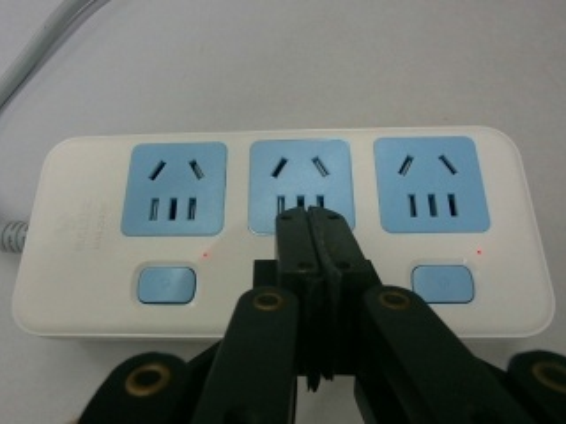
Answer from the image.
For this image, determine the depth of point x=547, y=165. About 15.7 cm.
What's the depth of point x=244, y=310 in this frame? About 6.8 cm.
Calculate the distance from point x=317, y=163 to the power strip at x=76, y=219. About 8.4 cm.
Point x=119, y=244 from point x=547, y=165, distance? About 16.7 cm.
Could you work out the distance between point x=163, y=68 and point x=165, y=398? About 16.7 cm.
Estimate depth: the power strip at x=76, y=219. About 12.8 cm.
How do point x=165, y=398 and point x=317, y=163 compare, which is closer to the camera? Point x=165, y=398.
